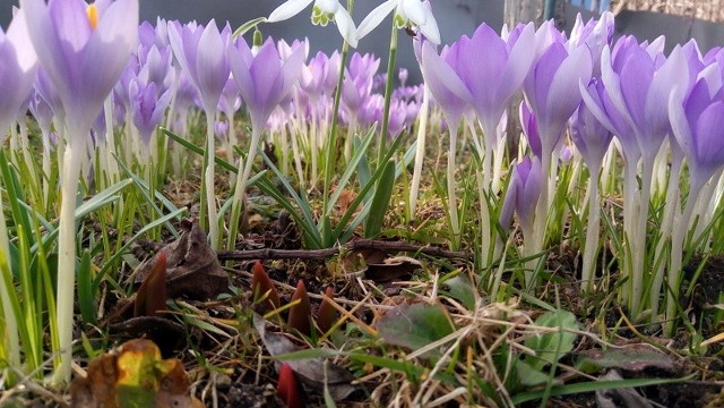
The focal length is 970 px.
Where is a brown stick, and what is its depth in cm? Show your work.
Position in the image: (341, 248)
Edges: (218, 255), (470, 253)
Size in pixels = √((470 − 218)² + (255 − 253)²) = 252 px
Real size ≈ 10.5 cm
Distance from the camera = focal length × real size / size in pixels = 970 × 10.5 / 252 = 40.4 cm
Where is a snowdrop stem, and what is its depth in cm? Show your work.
Position in the image: (334, 136)
Edges: (322, 240), (345, 41)
Size in pixels = √((345 − 322)² + (240 − 41)²) = 200 px
Real size ≈ 9.1 cm
Distance from the camera = focal length × real size / size in pixels = 970 × 9.1 / 200 = 44.1 cm
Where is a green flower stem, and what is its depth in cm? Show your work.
Position in the image: (68, 253)
Edges: (61, 382), (70, 128)
Size in pixels = √((70 − 61)² + (382 − 128)²) = 254 px
Real size ≈ 8.0 cm
Distance from the camera = focal length × real size / size in pixels = 970 × 8.0 / 254 = 30.6 cm
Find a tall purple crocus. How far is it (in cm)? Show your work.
Position in the image: (209, 85)
Edges: (200, 26), (214, 246)
Size in pixels = √((214 − 200)² + (246 − 26)²) = 220 px
Real size ≈ 8.7 cm
Distance from the camera = focal length × real size / size in pixels = 970 × 8.7 / 220 = 38.4 cm
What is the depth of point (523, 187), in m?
0.38
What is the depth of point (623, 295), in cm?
38.7
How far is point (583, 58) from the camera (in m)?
0.36
